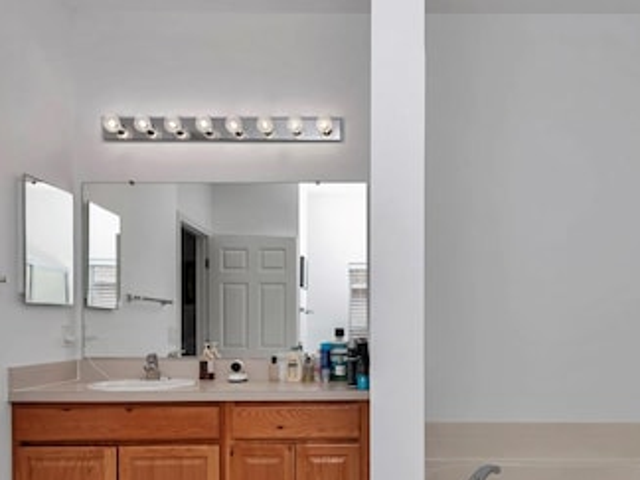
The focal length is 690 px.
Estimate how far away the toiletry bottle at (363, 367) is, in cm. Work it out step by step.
Opposite edges: (363, 337), (362, 390)
Real size ≈ 22.6 cm
Size in the image = √((363 - 362)² + (390 - 337)²) = 53 px
Depth = focal length · real size / size in the image = 690 · 22.6 / 53 = 294.2 cm
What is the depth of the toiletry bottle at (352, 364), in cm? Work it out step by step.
Opposite edges: (354, 339), (354, 388)
Real size ≈ 21.5 cm
Size in the image = 388 - 339 = 49 px
Depth = focal length · real size / size in the image = 690 · 21.5 / 49 = 302.8 cm
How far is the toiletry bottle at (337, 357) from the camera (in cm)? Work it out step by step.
Opposite edges: (338, 327), (337, 381)
Real size ≈ 24.6 cm
Size in the image = √((338 - 337)² + (381 - 327)²) = 54 px
Depth = focal length · real size / size in the image = 690 · 24.6 / 54 = 314.3 cm
